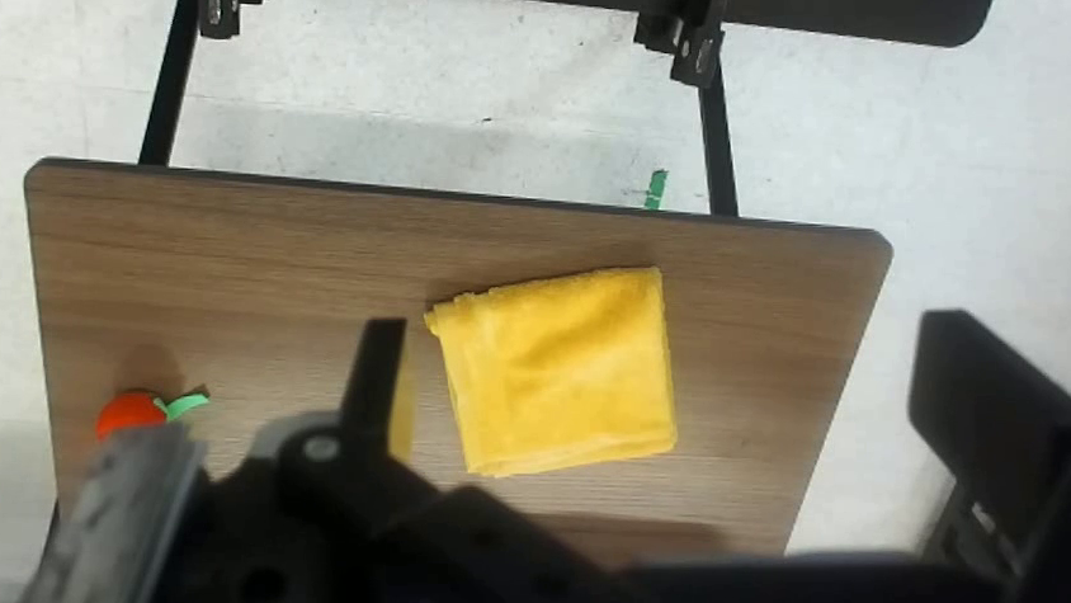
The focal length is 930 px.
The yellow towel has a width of 17.0 cm.
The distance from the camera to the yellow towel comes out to 70.2 cm.
